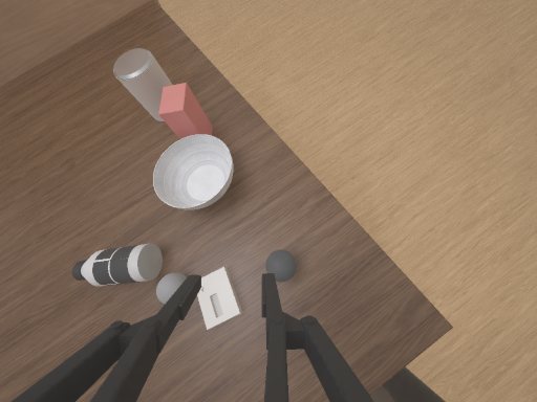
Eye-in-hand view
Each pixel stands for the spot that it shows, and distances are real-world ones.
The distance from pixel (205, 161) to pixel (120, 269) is 8 in.
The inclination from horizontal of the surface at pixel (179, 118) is 90 deg.
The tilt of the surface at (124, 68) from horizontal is 0 deg.
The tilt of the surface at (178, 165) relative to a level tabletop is 53 deg.
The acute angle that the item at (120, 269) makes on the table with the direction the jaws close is 5 deg.
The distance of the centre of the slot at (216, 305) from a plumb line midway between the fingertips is 3 in.
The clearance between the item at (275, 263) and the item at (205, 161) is 4 in.
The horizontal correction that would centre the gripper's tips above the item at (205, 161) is 8 in.
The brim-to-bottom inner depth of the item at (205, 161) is 2 in.
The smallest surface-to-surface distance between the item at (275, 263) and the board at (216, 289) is 2 in.
